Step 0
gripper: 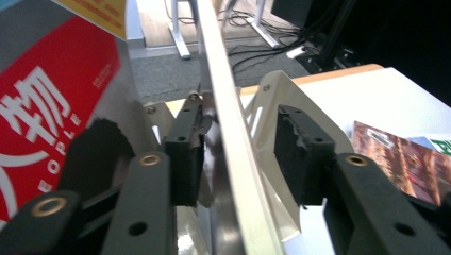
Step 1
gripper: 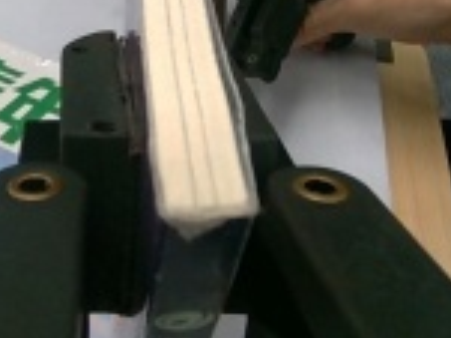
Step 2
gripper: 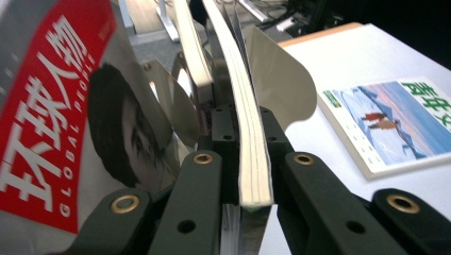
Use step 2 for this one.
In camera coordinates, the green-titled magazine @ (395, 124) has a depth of 41cm.
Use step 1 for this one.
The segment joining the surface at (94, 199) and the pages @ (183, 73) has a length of 2cm.
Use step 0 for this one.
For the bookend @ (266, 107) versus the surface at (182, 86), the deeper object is the surface at (182, 86).
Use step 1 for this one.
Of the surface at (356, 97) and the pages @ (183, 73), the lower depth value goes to the pages @ (183, 73).
